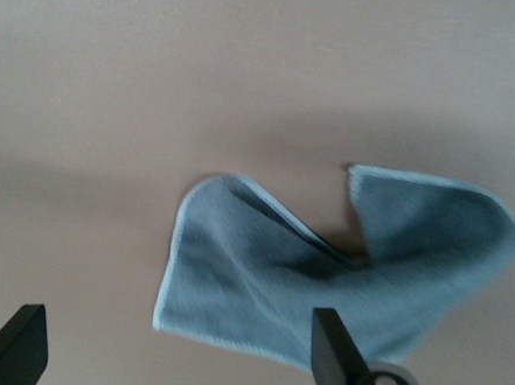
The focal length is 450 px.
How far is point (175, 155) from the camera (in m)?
0.288
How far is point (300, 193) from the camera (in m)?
0.292
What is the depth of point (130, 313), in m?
0.317
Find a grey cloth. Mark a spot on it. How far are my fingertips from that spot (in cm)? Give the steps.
Where the fingertips would meet: at (183, 317), depth ≈ 16.4 cm
Grey cloth: at (250, 271), depth ≈ 28.3 cm
Forward = object depth − fingertip depth = 28.3 − 16.4 = 11.9 cm
Right of the fingertips ≈ 3.4 cm
Down from the fingertips ≈ 1.4 cm
Straight-line distance = √(forward² + right² + down²) = √(11.9² + 3.4² + 1.4²) = 12.5 cm
